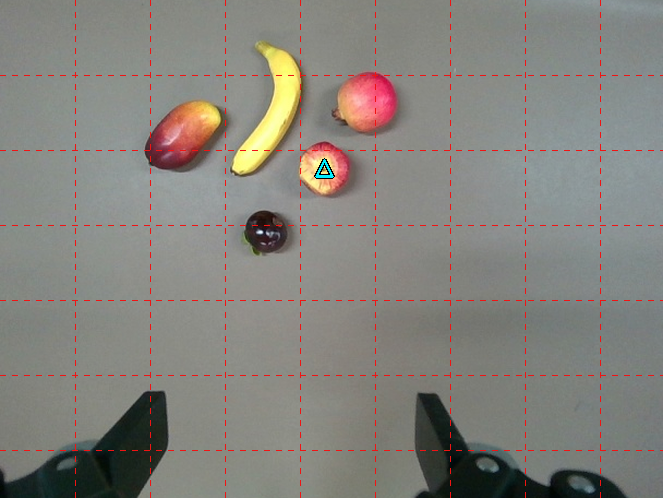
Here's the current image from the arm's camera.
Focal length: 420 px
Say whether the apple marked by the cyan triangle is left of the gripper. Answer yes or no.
No.
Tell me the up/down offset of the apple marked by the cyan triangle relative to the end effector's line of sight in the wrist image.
141mm up.
